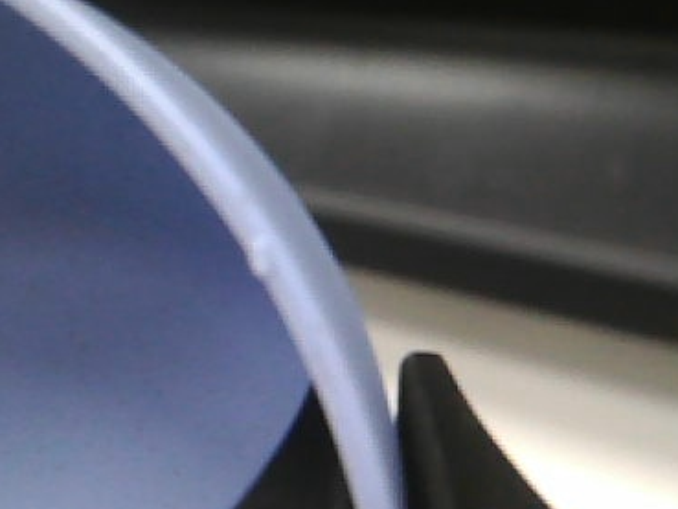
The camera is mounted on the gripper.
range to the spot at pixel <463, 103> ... 0.357 m.
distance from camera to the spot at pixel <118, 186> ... 0.148 m.
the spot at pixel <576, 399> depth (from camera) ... 0.352 m.
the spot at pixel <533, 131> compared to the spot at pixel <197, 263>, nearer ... The spot at pixel <197, 263>.
